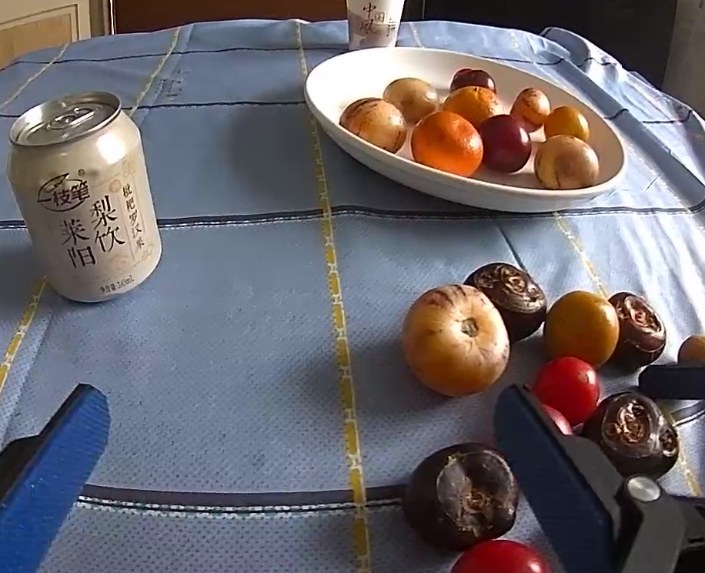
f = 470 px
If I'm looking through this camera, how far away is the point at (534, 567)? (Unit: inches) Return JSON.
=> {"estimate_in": 4.8}
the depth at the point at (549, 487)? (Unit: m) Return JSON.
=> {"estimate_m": 0.086}
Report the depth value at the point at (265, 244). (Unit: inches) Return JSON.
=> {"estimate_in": 10.0}
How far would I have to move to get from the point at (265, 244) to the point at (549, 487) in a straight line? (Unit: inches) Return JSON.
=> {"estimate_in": 7.9}
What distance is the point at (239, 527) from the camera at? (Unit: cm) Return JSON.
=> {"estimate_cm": 14.8}
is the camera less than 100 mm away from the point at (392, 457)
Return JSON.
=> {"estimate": false}
